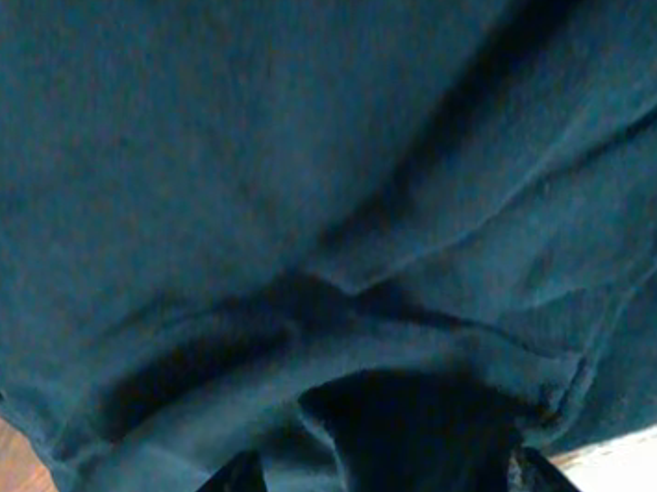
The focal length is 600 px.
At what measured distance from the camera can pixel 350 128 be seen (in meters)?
0.10

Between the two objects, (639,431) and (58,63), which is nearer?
(639,431)

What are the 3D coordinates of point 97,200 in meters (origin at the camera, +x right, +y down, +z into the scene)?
(-0.050, -0.010, 0.136)

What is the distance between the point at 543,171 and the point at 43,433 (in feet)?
0.56

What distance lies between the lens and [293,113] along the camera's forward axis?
0.349 ft

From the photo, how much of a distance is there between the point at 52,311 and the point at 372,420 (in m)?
0.09

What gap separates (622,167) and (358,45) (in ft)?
0.15

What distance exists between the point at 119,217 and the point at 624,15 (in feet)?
0.35

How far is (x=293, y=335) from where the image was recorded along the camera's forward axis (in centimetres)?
12.2

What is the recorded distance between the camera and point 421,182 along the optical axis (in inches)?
3.87

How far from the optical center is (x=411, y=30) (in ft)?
0.30

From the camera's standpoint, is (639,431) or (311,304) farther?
(311,304)

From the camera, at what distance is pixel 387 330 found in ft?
0.36

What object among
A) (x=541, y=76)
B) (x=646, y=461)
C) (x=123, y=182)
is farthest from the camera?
(x=123, y=182)

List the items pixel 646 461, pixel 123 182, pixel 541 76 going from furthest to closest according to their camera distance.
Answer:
pixel 123 182 > pixel 646 461 > pixel 541 76

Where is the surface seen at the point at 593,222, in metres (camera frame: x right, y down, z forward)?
(0.040, -0.004, 0.087)

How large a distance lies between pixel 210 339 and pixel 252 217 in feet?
0.11

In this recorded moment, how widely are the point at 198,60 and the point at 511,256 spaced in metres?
0.06

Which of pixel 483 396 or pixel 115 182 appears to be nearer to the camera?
pixel 483 396

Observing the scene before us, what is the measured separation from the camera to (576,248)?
0.295 ft

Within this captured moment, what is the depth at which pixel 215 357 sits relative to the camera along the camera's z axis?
0.14 metres

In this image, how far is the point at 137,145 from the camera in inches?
4.91

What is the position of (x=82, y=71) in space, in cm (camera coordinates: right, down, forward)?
(-4.7, -3.3, 12.1)
